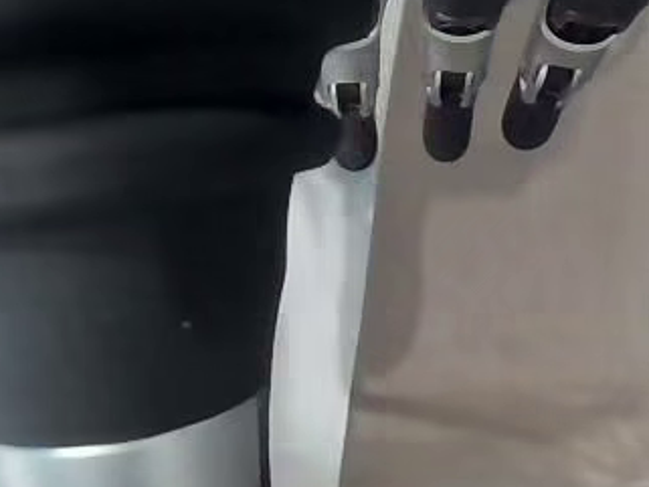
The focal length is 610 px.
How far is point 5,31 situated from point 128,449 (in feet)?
0.107

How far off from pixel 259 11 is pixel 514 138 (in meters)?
0.138

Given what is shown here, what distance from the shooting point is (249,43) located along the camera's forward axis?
52mm

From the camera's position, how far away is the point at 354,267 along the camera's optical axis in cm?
17.4

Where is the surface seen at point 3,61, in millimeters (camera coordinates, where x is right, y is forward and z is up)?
(-22, 45, 12)

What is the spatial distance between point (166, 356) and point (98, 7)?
2.6 centimetres

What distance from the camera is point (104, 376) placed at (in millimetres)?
50

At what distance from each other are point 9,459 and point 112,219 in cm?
2.3

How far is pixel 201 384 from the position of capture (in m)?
0.053

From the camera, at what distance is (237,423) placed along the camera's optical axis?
5.7cm

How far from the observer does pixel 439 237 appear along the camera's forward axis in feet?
0.714

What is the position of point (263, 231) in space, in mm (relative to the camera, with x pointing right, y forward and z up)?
(-5, 57, 1)

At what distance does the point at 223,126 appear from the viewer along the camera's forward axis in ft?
0.167

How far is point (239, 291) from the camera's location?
55mm

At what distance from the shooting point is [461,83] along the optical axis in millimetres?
152

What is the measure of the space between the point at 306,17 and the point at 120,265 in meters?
0.026

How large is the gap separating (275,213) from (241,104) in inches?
0.41

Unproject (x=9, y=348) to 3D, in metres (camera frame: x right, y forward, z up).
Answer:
(-0.025, 0.050, -0.008)
